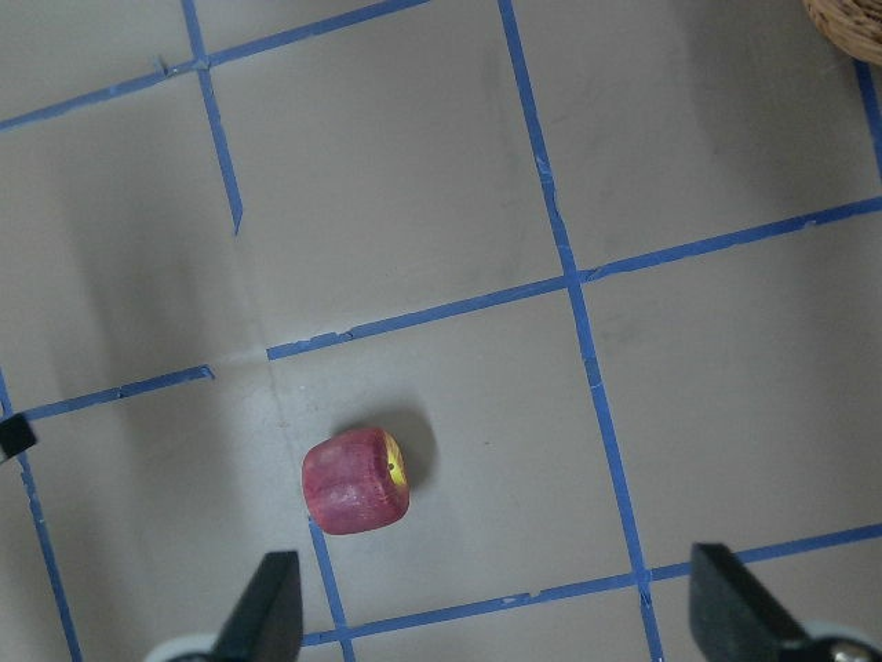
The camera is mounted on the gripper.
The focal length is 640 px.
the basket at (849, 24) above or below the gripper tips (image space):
above
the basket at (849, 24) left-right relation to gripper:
right
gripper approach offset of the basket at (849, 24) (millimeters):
259
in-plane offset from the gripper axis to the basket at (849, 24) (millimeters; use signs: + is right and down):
[238, -220]
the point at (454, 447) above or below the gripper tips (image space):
above
